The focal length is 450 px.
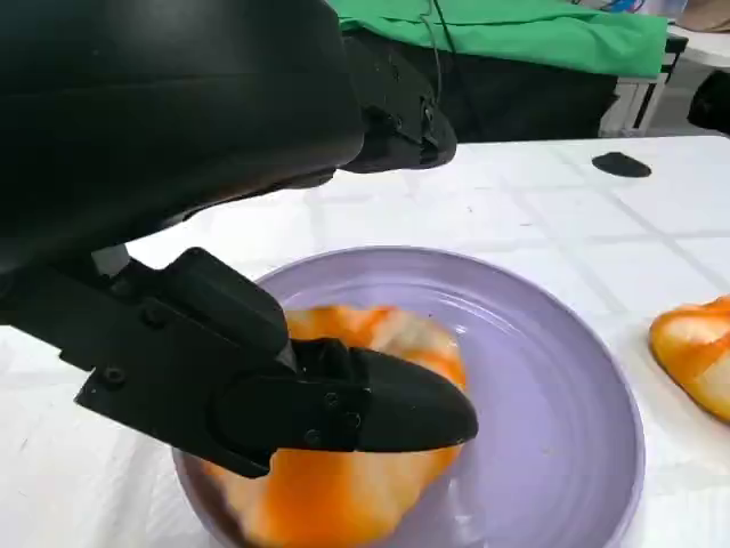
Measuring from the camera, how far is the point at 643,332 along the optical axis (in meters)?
0.270

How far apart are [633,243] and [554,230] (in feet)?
0.199

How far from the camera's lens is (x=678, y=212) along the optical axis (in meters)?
0.398

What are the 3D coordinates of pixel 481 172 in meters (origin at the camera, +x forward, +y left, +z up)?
(0.457, -0.113, 0.105)

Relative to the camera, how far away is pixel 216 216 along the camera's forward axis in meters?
0.378

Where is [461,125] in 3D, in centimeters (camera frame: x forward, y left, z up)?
(67.9, -13.7, 22.9)

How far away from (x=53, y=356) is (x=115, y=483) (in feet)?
0.321

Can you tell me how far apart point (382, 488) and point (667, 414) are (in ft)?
0.526

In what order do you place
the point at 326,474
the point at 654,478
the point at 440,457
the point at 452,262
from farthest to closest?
the point at 452,262, the point at 654,478, the point at 440,457, the point at 326,474

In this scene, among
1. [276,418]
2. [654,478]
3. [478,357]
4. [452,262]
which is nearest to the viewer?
[276,418]

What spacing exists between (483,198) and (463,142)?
0.314 m

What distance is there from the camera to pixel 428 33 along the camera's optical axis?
61.2 centimetres

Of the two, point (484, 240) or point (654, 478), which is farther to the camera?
point (484, 240)

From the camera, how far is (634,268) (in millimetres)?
326

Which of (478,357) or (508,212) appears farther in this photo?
(508,212)

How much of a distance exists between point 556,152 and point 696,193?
0.143m

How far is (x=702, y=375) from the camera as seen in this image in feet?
0.714

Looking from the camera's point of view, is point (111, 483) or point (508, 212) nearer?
point (111, 483)

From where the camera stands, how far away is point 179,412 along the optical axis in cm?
9.1

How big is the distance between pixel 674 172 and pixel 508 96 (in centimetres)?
27.4

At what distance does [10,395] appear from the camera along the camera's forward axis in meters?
0.221

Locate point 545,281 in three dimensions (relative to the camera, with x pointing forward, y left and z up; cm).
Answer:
(31.1, -12.1, -0.4)

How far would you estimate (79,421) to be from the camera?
21.0 centimetres
